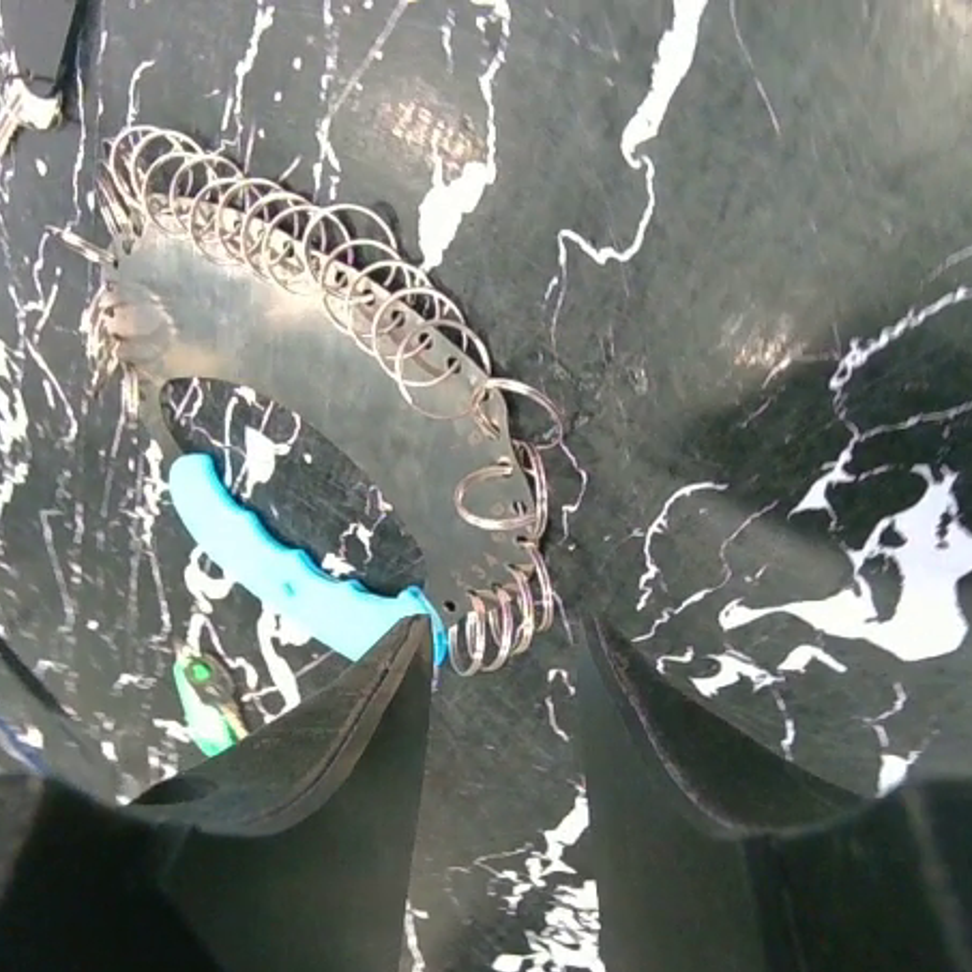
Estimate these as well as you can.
If this image had been mistakenly mirrored left-to-right, on which side of the coil at (335,252) would the silver key at (26,108) appear, right or left? Format: JSON
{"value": "right"}
From the camera's view, which side of the coil at (335,252) faces away from the silver key at (26,108), right or left, so a sideways reach there won't hit the silver key at (26,108)? Format: JSON
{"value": "right"}
